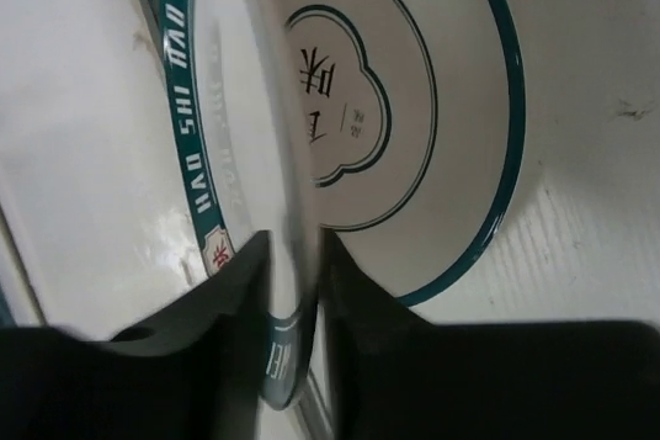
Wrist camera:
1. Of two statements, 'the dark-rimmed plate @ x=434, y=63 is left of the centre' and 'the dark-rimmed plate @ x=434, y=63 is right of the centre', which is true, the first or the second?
The second
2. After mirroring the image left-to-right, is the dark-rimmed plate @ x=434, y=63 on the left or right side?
Left
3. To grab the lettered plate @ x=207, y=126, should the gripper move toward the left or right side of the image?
Left
